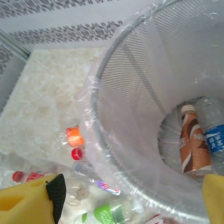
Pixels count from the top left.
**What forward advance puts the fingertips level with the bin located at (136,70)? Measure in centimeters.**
About 22.8 cm

